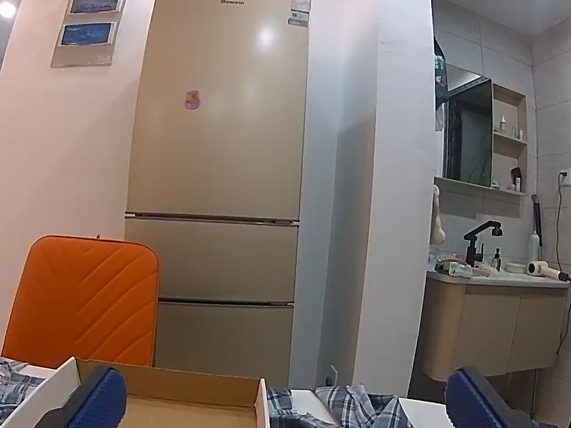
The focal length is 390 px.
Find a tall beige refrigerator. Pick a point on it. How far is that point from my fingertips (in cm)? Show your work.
Where the fingertips would meet: pixel (290, 362), depth ≈ 12.9 cm
Tall beige refrigerator: pixel (219, 121), depth ≈ 106.9 cm
Forward = object depth - fingertip depth = 106.9 - 12.9 = 94.0 cm
Right of the fingertips ≈ -20.0 cm
Down from the fingertips ≈ -43.3 cm
Total distance = sqrt(forward^2 + right^2 + down^2) = sqrt(94.0^2 + (-20.0)^2 + (-43.3)^2) = 105.4 cm
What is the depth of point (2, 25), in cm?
201.1
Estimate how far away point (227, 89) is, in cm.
106.4
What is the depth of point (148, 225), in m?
1.06
